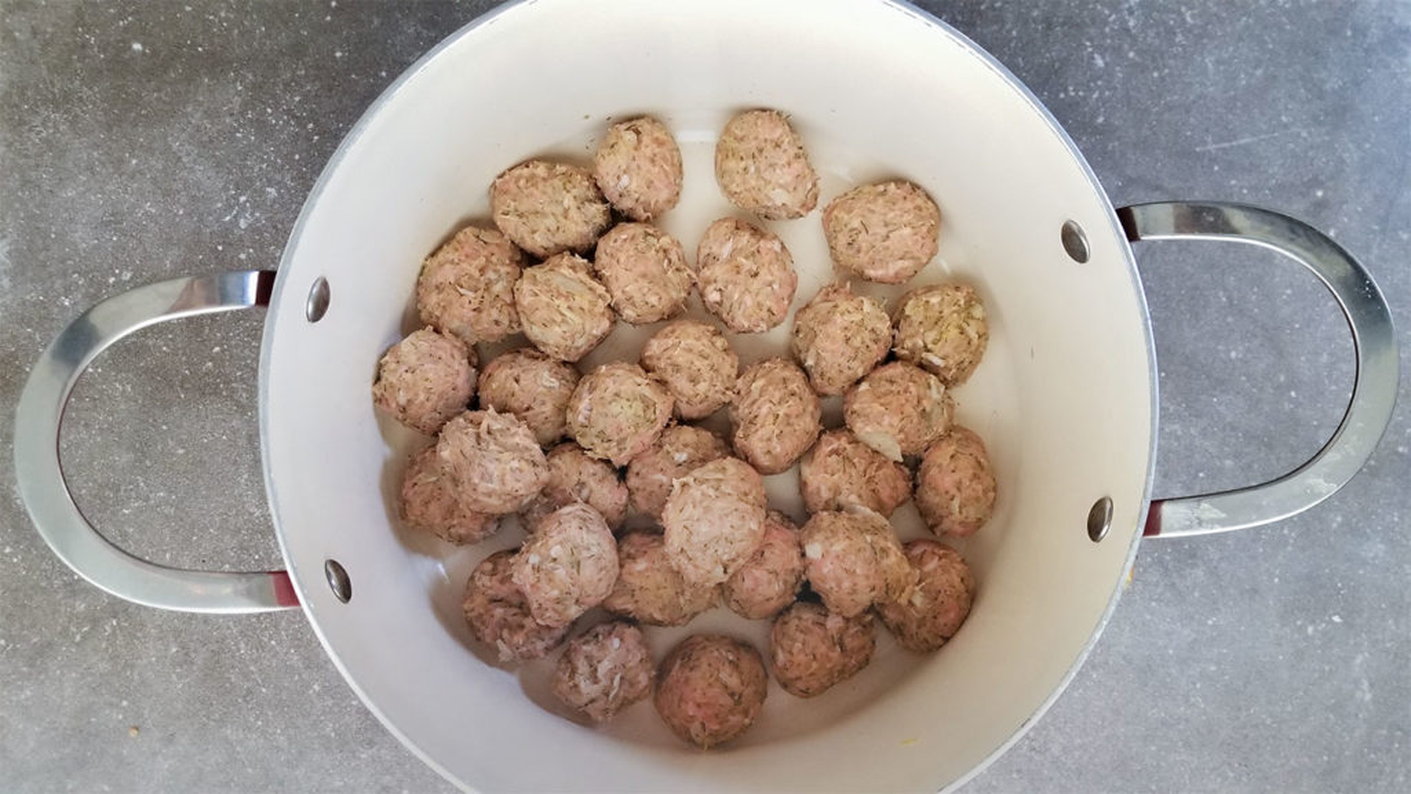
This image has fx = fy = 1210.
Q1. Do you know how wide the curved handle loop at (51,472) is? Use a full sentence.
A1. The curved handle loop at (51,472) is roughly 3.3 inches across.

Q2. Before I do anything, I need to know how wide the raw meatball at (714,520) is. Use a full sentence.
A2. The raw meatball at (714,520) is approximately 1.3 inches in width.

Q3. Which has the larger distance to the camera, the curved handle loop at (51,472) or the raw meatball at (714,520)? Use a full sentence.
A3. Of the curved handle loop at (51,472) and the raw meatball at (714,520), the one sitting further away is the raw meatball.

